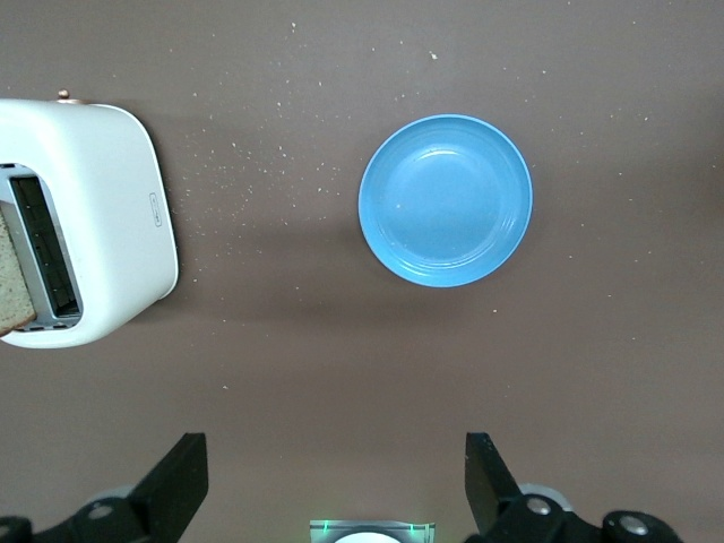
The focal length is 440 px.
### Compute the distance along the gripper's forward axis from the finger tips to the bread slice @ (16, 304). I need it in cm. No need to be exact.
That'd be 22 centimeters.

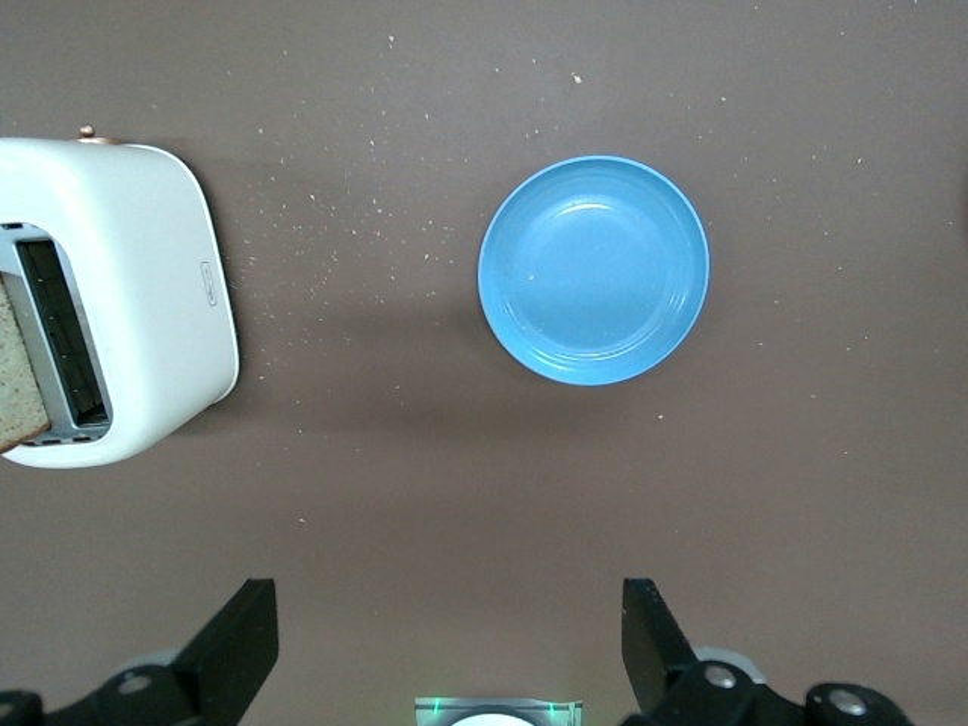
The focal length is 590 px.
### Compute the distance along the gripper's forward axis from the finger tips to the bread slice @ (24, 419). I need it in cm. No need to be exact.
That'd be 22 centimeters.

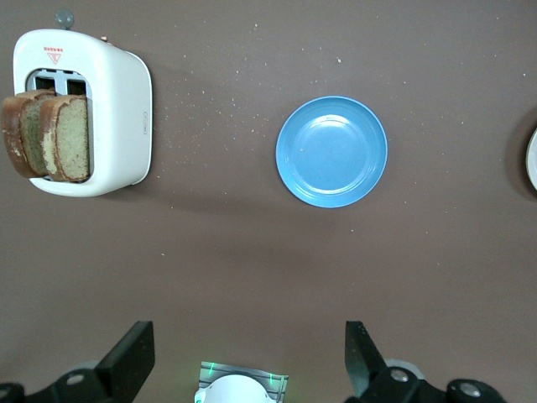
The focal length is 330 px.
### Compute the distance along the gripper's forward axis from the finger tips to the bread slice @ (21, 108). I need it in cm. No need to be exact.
That'd be 22 centimeters.

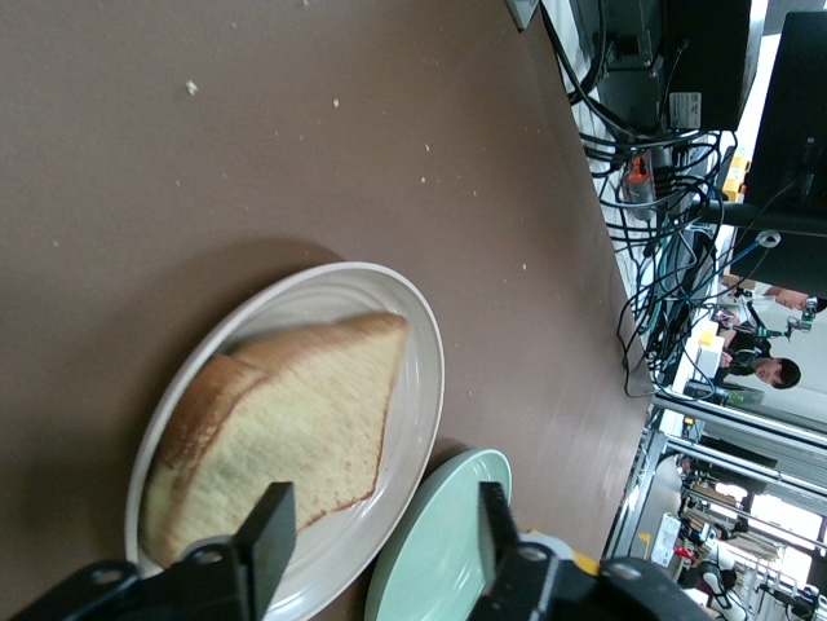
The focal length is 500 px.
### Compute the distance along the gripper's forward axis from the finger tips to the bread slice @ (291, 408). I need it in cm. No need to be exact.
That'd be 6 centimeters.

